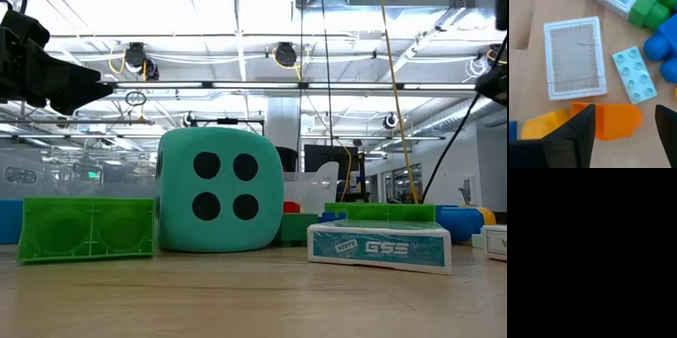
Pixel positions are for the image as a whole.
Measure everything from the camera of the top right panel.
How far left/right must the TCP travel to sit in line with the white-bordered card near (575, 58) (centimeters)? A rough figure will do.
5 cm to the left
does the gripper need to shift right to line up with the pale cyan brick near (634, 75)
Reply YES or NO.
YES
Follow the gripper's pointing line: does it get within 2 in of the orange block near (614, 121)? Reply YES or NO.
YES
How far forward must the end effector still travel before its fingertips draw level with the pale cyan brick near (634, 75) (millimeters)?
69 mm
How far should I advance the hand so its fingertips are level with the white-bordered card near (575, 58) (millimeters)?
73 mm
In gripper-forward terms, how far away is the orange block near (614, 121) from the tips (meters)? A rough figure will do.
0.02 m
